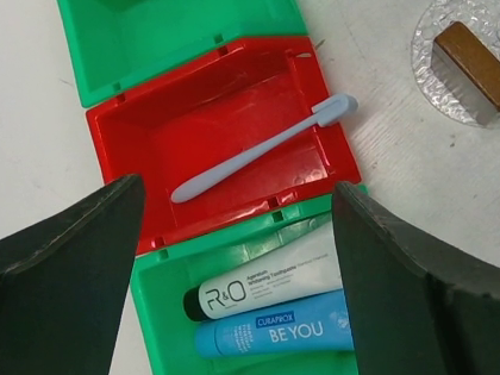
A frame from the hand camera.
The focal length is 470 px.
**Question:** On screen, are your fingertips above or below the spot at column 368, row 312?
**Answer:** Above.

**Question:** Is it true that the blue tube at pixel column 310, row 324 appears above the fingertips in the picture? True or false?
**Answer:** False.

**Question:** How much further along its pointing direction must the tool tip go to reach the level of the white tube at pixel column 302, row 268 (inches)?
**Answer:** About 2.2 in.

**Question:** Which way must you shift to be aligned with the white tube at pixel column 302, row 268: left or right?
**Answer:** Right.

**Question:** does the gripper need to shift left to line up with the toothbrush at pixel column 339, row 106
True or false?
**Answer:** False.

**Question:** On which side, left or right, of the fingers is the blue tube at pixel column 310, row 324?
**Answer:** Right.

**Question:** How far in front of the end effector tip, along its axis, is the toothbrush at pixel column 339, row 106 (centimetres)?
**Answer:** About 13.9 cm.

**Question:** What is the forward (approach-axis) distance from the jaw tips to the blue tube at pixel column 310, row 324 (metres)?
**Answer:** About 0.025 m.

